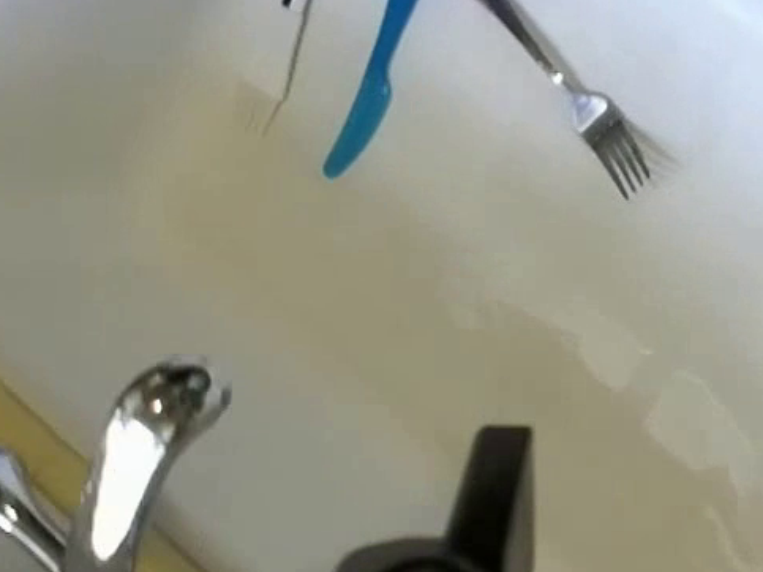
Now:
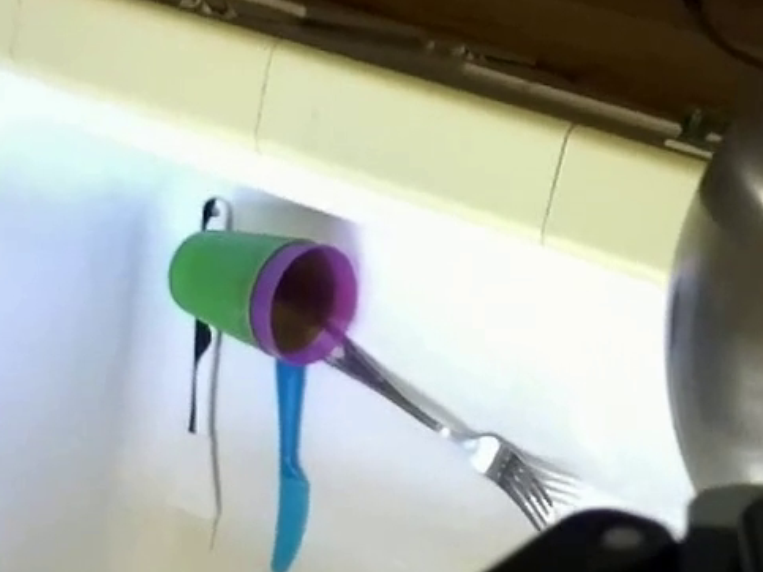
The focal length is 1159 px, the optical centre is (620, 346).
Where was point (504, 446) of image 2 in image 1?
[612, 111]
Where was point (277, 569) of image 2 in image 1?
[328, 171]
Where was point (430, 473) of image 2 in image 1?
[524, 118]
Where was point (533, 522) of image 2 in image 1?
[624, 196]
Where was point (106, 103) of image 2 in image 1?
out of view
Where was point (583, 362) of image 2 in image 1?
[728, 48]
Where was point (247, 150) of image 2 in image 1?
out of view
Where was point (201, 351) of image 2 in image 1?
out of view
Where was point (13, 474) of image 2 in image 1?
out of view
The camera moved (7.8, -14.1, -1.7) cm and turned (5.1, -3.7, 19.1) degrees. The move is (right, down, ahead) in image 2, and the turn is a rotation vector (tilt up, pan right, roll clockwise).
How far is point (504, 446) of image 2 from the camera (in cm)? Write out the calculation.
Match in image 1: (612, 111)
Lens distortion: small
Without the rotation = (612, 111) rotated by (-5.1, 3.7, -19.1) degrees = (627, 218)
Parallax in y = 218 - 446 = -228 px
Pixels from centre = 218 - 346 = -128 px
Depth = (focal length * move down - pixels from centre * move ahead) / parallax = (1159 * (-14.1) - (-128) * (-1.7)) / (-228) = (-16341.9 - 217.6) / (-228) = -16559.5 / (-228) = 72.6 cm
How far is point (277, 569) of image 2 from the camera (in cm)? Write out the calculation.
Match in image 1: (328, 171)
Lens distortion: small
Without the rotation = (328, 171) rotated by (-5.1, 3.7, -19.1) degrees = (383, 366)
Parallax in y = 366 - 569 = -203 px
Pixels from centre = 366 - 346 = 20 px
Depth = (focal length * move down - pixels from centre * move ahead) / parallax = (1159 * (-14.1) - 20 * (-1.7)) / (-203) = (-16341.9 - (-34)) / (-203) = -16307.9 / (-203) = 80.3 cm
